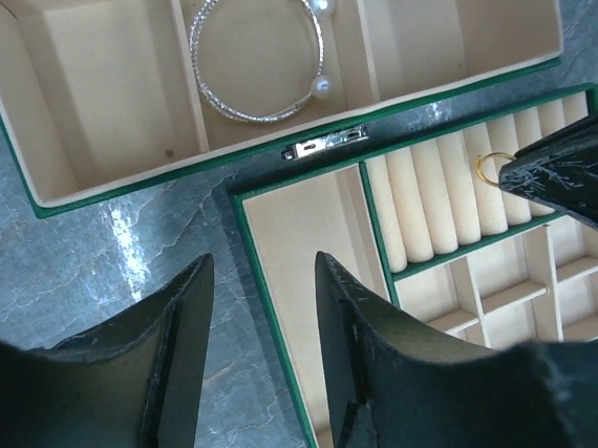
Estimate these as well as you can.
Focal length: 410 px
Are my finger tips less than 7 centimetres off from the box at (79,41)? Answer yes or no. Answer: No.
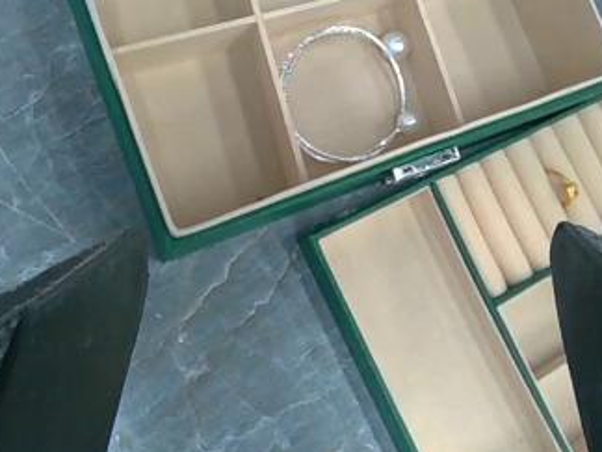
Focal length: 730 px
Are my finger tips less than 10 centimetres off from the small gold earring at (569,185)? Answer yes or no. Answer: No.
